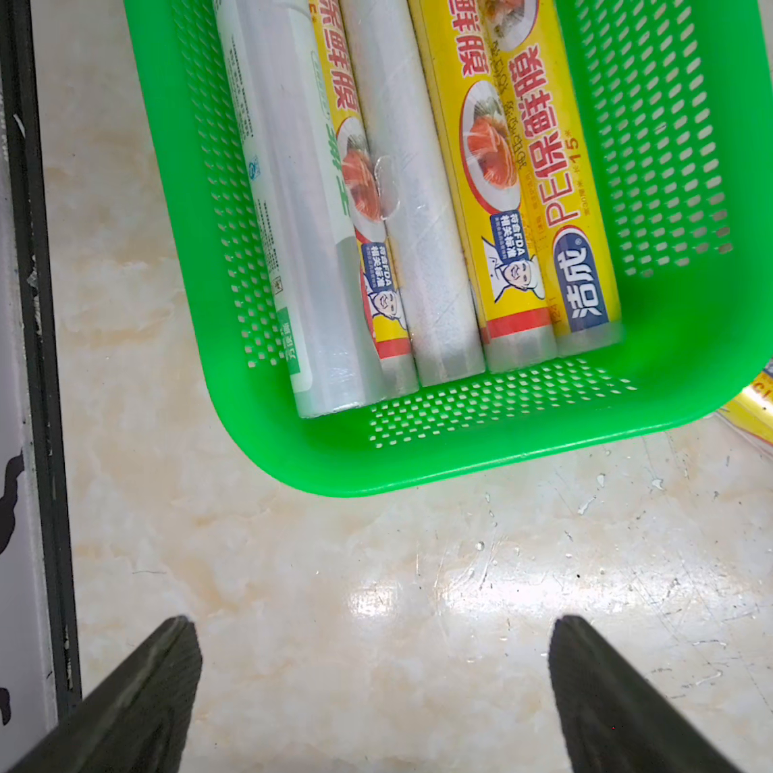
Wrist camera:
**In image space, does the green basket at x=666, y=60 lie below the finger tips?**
no

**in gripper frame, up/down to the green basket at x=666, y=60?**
0.123 metres up

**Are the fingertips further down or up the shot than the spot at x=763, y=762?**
up

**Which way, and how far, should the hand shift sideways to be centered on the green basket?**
0.147 metres right

